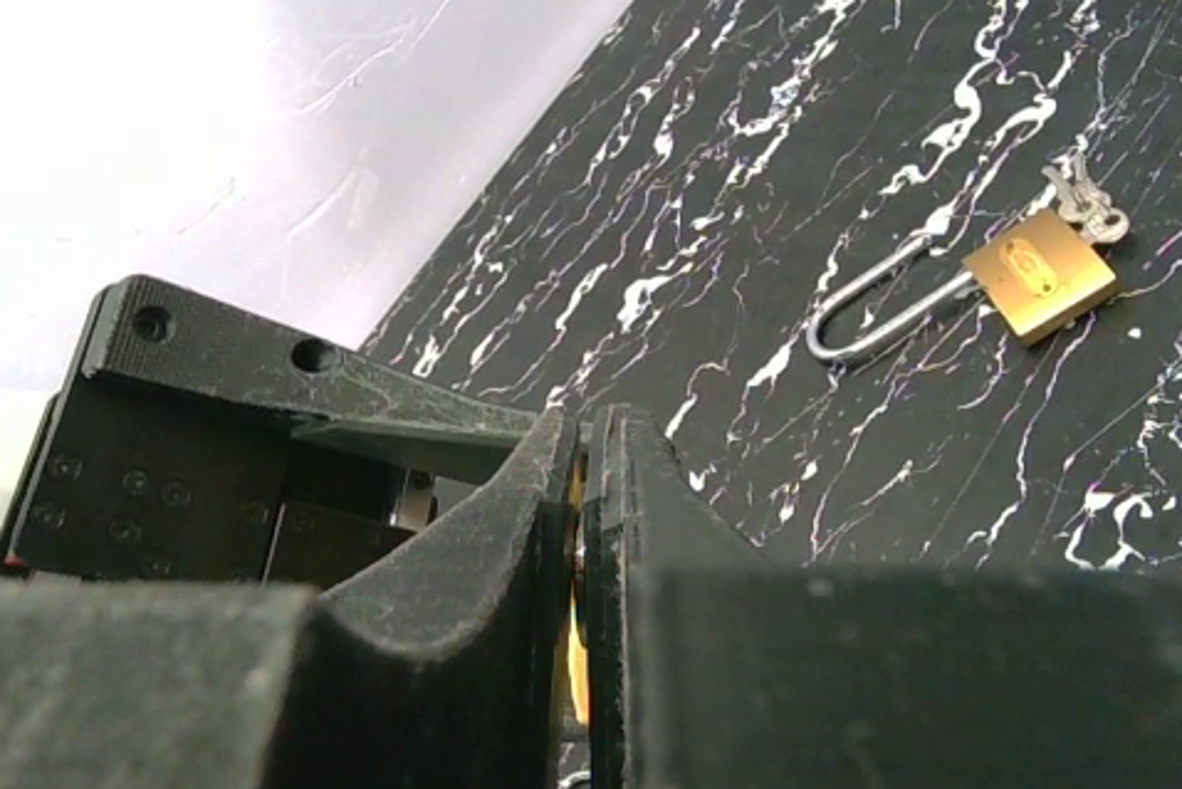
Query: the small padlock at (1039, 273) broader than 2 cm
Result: Yes
